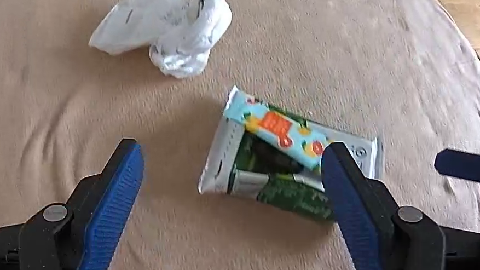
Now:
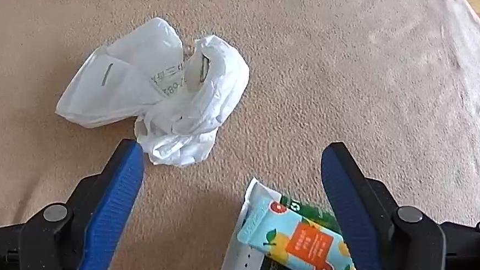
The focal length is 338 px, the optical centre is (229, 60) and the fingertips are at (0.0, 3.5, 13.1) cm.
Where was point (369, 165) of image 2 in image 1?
[324, 88]
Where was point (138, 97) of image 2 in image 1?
[152, 30]
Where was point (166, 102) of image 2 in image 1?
[173, 30]
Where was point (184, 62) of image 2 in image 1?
[185, 4]
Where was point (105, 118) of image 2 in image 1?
[128, 45]
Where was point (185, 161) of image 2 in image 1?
[185, 74]
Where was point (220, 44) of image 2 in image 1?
out of view
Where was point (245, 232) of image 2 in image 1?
[228, 113]
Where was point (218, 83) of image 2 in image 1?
[210, 13]
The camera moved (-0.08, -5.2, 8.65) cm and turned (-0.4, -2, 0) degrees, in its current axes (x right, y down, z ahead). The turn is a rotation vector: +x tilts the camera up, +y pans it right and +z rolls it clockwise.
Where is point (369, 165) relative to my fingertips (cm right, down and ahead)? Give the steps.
Same point in image 1: (324, 88)
Lens distortion: too large to triangulate
Estimated depth ≈ 22.7 cm
Right of the camera ≈ 10.3 cm
Down from the camera ≈ 7.8 cm
Offset = (right, down, depth) − fingertips = (10.3, 7.8, 22.7) − (0.0, 3.5, 13.1) = (10.3, 4.3, 9.6) cm
Is that point where the fingertips would close? no
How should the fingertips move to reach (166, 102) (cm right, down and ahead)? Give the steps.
Same point in image 1: (173, 30)
Lens distortion: small
Corrected for the turn = (173, 30) rotated by (0.4, 2, 0) degrees = (185, 28)
Shift in y = 28 − 102 = -74 px
Pixels from centre = 28 − 60 = -32 px
Depth = (focal length × move down − pixels from centre × move ahead) / shift = (338 × (-5.2) − (-32) × 8.65) / (-74) = (-1757.6 − (-276.8)) / (-74) = -1480.8 / (-74) = 20.0 cm
Right of the camera = (x − centre x) × depth / focal length = (166 − 229) × 20.0 / 338 = -3.7 cm
Down from the camera = (y − centre y) × depth / focal length = (102 − 60) × 20.0 / 338 = 2.5 cm
Offset = (right, down, depth) − fingertips = (-3.7, 2.5, 20.0) − (0.0, 3.5, 13.1) = (-3.7, -1.0, 6.9) cm
Is that point where the fingertips would close? no
